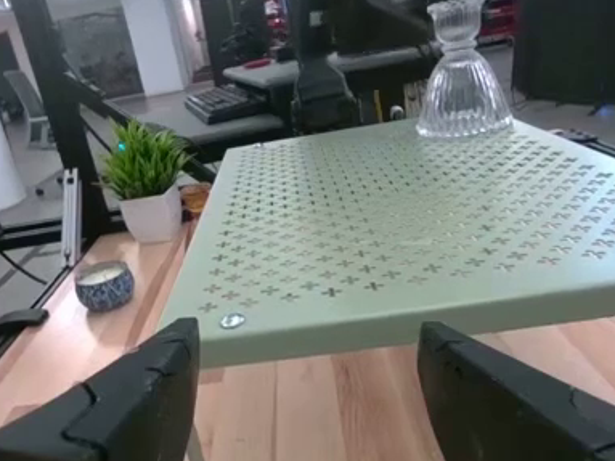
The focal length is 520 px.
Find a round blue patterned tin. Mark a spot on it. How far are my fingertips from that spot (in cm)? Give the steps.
Where the fingertips would meet: pixel (311, 342), depth ≈ 10.9 cm
Round blue patterned tin: pixel (105, 281), depth ≈ 55.2 cm
Forward = object depth − fingertip depth = 55.2 − 10.9 = 44.3 cm
Right of the fingertips ≈ -17.6 cm
Down from the fingertips ≈ 1.1 cm
Distance = √(forward² + right² + down²) = √(44.3² + (-17.6)² + 1.1²) = 47.7 cm
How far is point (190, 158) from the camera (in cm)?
75.5
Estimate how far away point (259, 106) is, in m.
1.175
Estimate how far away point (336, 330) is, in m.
0.180
